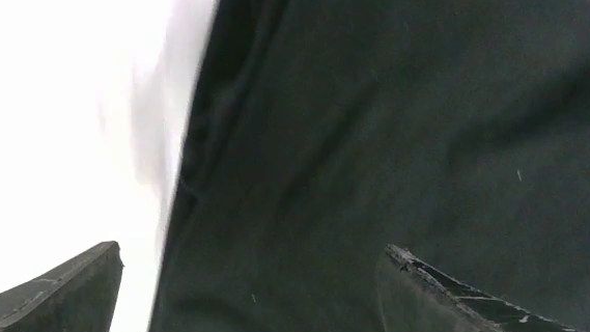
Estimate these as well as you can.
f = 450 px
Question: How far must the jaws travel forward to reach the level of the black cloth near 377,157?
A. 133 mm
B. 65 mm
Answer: B

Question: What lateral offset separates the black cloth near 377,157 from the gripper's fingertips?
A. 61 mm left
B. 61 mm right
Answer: B

